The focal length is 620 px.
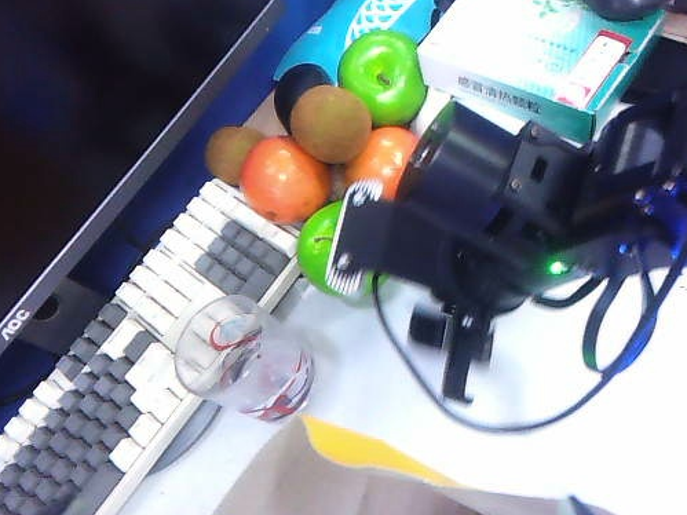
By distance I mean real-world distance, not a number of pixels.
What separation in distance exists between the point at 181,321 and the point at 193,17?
0.256 meters

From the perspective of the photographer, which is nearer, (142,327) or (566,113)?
(566,113)

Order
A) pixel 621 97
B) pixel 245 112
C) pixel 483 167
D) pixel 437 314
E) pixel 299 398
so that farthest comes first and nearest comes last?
1. pixel 245 112
2. pixel 299 398
3. pixel 621 97
4. pixel 437 314
5. pixel 483 167

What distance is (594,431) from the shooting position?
412 mm

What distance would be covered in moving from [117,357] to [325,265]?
213 mm

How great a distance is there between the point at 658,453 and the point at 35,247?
1.412ft

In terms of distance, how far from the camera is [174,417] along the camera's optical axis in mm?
530

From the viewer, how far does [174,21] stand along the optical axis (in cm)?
43.9

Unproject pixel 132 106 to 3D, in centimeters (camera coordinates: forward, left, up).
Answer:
(44.2, 14.5, 10.4)

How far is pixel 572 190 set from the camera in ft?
0.943

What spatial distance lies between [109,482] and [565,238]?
1.389 feet

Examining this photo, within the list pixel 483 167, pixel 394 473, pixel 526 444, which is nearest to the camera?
pixel 394 473

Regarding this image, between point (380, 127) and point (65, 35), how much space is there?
247mm

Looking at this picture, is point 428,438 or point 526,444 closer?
point 526,444

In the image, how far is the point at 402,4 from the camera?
0.589 m

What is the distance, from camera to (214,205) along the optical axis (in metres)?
0.598

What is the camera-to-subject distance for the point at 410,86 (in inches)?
20.42

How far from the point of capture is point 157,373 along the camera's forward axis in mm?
548

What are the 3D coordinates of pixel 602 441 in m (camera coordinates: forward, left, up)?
(0.407, -0.171, -0.122)

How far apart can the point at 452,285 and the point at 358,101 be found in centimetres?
22.4

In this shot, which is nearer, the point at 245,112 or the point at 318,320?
the point at 318,320

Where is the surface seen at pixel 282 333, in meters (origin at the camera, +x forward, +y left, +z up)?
(0.488, 0.047, -0.059)

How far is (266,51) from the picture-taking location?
65.5cm
